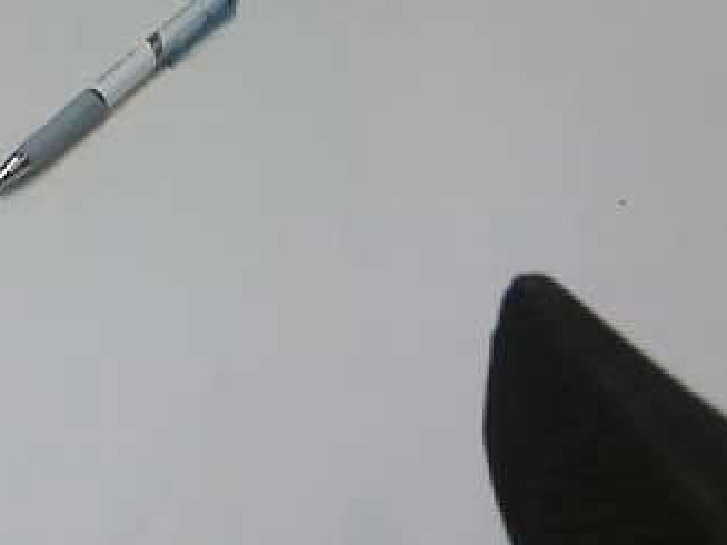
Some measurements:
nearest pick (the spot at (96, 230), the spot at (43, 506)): the spot at (43, 506)
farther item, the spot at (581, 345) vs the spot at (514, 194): the spot at (514, 194)
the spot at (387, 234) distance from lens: 396 mm
